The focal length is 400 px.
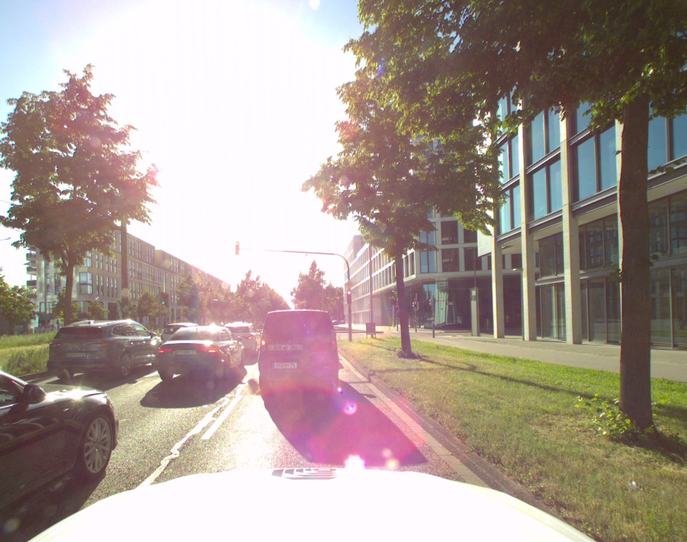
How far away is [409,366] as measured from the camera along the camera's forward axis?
36.9 ft

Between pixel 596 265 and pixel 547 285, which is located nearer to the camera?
pixel 596 265

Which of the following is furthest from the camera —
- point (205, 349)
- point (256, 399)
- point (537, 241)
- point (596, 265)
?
point (537, 241)

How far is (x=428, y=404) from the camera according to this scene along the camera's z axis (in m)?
6.43

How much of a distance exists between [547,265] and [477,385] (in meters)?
26.3

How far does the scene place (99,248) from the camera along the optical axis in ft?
50.4

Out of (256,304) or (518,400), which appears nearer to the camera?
(518,400)

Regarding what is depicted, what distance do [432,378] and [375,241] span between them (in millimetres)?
7359

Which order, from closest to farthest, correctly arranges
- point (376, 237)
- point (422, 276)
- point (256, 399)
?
point (256, 399) → point (376, 237) → point (422, 276)

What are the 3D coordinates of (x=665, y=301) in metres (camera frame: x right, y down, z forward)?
(14.48, 1.50, 19.77)

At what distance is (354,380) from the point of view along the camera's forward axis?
10082 millimetres

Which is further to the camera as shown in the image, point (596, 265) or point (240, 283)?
point (240, 283)

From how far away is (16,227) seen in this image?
12.0 m

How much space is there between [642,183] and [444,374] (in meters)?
6.00

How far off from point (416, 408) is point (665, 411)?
3.53m

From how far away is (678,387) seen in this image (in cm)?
875

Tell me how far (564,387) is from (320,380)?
4832 mm

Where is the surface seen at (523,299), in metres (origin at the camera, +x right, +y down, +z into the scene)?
(11.35, 1.93, 26.84)

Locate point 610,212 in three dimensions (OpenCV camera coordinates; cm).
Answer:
(1361, -281, 2272)

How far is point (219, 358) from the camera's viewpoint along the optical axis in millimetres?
9452

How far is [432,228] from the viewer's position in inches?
590

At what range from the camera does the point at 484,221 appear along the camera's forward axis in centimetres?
1377

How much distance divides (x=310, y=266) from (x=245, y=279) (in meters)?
11.8
